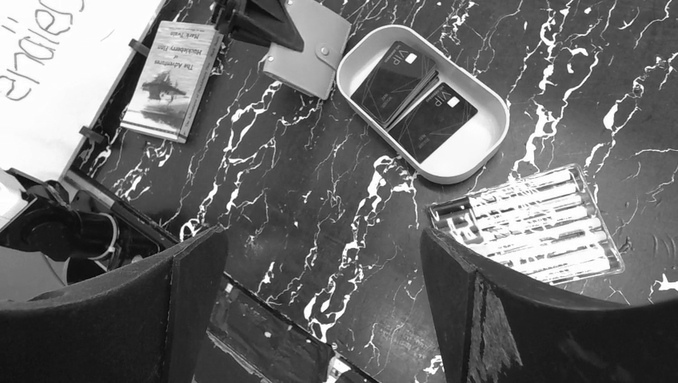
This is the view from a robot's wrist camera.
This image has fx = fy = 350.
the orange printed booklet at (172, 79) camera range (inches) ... 19.5
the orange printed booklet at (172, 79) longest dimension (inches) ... 7.0
